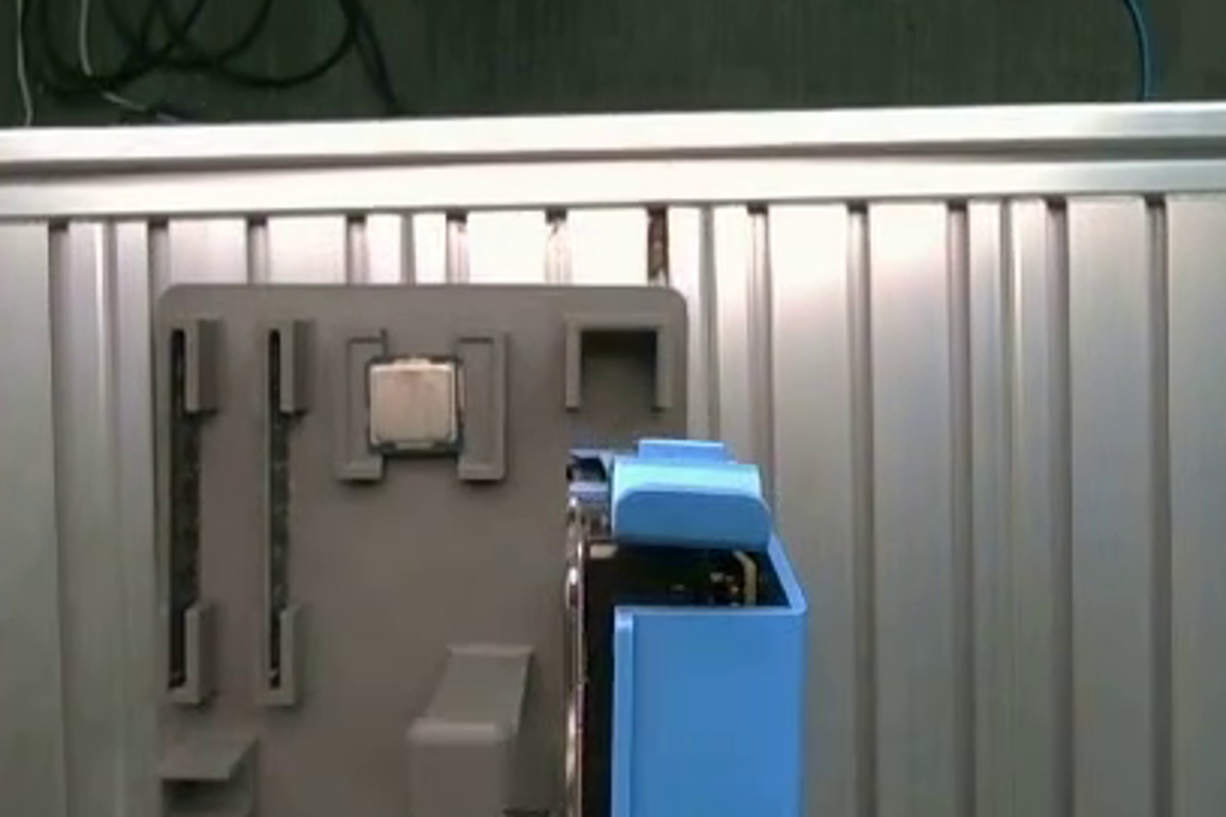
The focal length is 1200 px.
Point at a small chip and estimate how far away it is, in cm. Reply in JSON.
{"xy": [417, 402], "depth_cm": 45.5}
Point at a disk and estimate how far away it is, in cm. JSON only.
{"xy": [703, 646], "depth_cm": 12.0}
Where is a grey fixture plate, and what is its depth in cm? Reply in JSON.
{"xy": [305, 634], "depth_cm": 46.5}
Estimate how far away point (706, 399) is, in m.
0.476
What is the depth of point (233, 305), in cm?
46.5
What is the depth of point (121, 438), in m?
0.475
